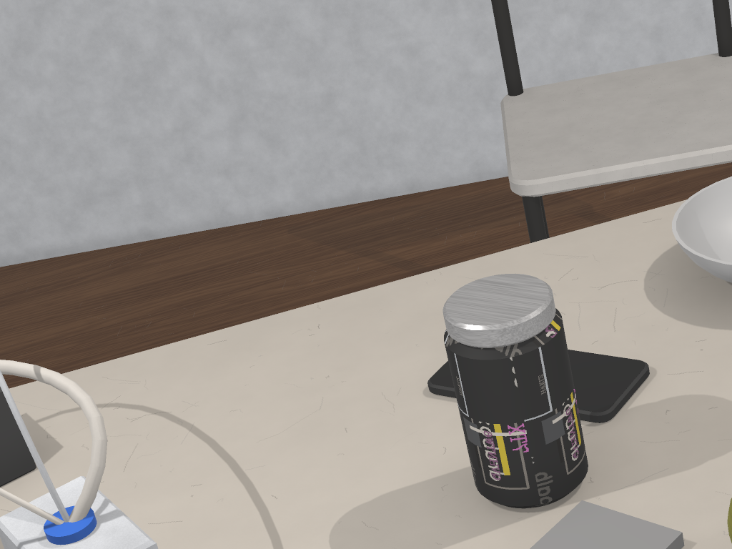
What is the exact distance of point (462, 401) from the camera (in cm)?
96.4

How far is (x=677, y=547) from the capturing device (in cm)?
91.4

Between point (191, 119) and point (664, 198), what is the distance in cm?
108.4

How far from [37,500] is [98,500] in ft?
0.118

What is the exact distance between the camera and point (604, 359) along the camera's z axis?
110.0 cm

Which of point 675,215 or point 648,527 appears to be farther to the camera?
point 675,215

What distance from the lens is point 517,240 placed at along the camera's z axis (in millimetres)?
3462

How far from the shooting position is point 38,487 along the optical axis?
3.687 ft

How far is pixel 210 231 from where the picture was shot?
384.5cm

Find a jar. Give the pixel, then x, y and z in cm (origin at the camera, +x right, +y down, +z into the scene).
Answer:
(515,390), at (8.6, 6.7, 93.8)

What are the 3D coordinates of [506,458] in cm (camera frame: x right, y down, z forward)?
(8.3, 10.9, 96.1)

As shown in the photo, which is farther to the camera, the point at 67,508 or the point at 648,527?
the point at 648,527

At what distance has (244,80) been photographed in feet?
12.076

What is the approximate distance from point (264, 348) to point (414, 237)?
92.80 inches

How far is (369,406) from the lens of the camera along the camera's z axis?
112.7 cm

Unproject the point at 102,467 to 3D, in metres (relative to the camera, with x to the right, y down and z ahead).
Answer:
(-0.132, 0.097, 0.814)

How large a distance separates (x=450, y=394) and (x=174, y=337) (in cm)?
233.2

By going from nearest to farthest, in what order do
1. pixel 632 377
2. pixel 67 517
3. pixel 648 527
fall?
pixel 67 517 → pixel 648 527 → pixel 632 377
